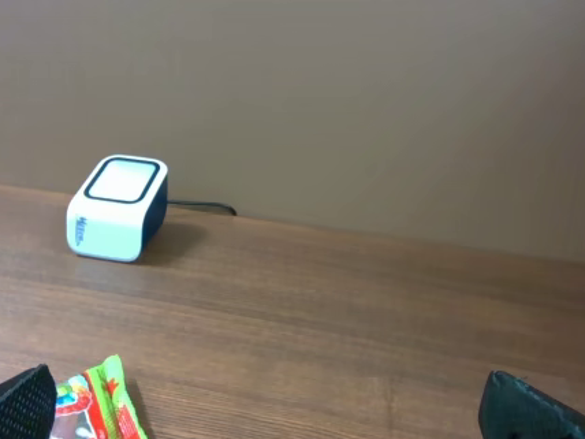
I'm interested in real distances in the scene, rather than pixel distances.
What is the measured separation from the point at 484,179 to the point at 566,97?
0.13 metres

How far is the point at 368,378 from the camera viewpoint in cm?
37.1

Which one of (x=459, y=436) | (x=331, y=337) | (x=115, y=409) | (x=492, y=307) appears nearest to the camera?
(x=115, y=409)

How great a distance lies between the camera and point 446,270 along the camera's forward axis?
559 millimetres

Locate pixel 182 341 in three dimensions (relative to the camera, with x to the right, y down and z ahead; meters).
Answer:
(-0.097, 0.107, 0.384)

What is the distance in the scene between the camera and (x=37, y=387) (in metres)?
0.08

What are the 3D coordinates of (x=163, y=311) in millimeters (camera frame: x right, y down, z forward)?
(-125, 88, 419)

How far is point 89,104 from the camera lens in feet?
1.95

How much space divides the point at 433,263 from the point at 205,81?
37.2cm

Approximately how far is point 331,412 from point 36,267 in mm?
346

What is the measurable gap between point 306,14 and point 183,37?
154mm

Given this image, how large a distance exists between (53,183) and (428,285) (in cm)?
54.9

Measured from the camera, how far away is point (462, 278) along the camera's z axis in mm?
545

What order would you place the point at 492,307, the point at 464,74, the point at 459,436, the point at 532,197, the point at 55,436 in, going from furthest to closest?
the point at 532,197
the point at 464,74
the point at 492,307
the point at 459,436
the point at 55,436

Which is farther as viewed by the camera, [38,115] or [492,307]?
[38,115]

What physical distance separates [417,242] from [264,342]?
1.018ft

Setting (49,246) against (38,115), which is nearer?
(49,246)

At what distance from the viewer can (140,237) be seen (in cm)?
48.1

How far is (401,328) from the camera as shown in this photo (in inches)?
17.27

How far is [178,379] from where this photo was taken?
342mm

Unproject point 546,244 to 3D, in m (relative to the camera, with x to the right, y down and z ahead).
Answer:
(0.338, 0.033, 0.608)

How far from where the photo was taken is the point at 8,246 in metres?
0.49
